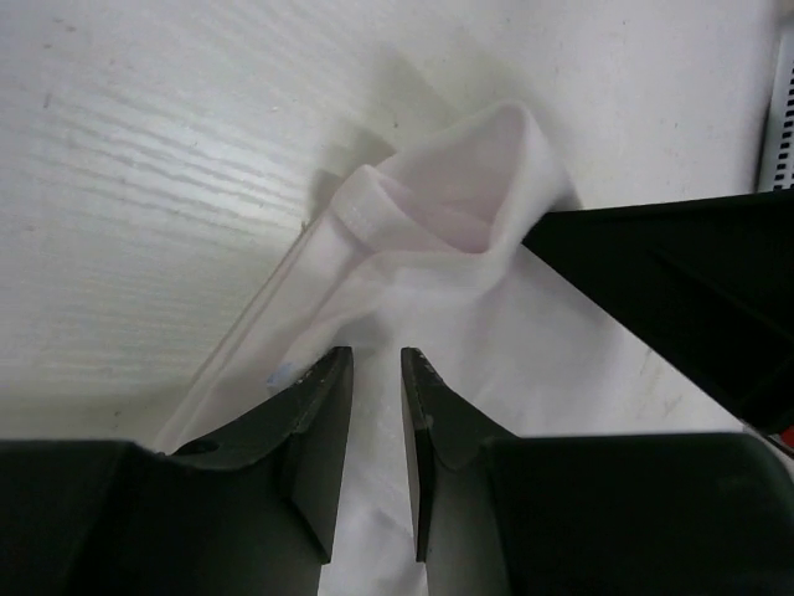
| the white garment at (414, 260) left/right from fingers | right: 1.3 centimetres |
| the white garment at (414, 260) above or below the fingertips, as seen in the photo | above |
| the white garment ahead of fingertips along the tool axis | 2.8 centimetres |
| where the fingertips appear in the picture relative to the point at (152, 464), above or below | above |
